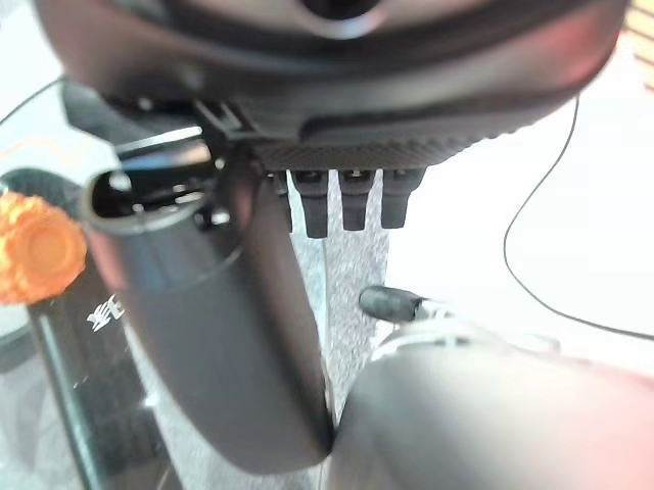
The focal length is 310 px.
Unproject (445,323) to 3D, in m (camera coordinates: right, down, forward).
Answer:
(0.047, 0.026, 0.119)

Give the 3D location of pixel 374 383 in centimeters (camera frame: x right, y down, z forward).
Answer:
(1.6, 4.3, 10.2)

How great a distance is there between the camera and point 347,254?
0.619m

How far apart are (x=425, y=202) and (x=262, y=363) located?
1.898 ft

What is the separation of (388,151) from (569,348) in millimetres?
595

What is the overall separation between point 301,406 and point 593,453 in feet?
0.269

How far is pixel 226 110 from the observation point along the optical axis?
1.88 inches

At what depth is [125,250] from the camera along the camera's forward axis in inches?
1.83

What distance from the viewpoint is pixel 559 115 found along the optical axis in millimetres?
534

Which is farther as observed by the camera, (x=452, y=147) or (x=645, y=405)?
(x=645, y=405)

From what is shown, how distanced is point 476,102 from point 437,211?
57.1cm

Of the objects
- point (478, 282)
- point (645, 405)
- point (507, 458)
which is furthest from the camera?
point (478, 282)

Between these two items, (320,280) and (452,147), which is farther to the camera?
(320,280)

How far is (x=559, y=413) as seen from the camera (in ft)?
0.217

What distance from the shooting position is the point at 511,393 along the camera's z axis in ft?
0.225

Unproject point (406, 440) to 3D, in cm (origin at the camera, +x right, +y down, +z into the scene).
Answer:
(2.2, 5.1, 8.4)

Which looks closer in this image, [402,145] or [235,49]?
[235,49]

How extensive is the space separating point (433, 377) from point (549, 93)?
0.081 m

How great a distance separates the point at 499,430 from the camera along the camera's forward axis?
0.062 meters

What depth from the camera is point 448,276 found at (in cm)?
57.3

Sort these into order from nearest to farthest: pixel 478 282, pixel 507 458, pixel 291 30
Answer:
pixel 291 30 < pixel 507 458 < pixel 478 282

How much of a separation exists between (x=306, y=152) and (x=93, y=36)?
0.127ft

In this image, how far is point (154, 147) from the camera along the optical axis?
47 mm
